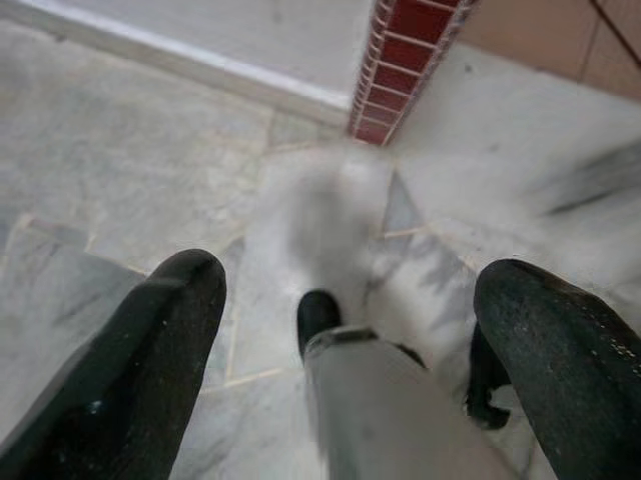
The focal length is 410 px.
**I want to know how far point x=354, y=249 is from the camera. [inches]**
26.7 inches

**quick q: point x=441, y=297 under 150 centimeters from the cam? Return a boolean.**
true

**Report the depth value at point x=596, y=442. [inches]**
2.5 inches

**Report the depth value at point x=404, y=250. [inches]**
26.8 inches

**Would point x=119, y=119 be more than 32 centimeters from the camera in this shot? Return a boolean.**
true

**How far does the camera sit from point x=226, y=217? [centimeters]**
67.5 centimeters

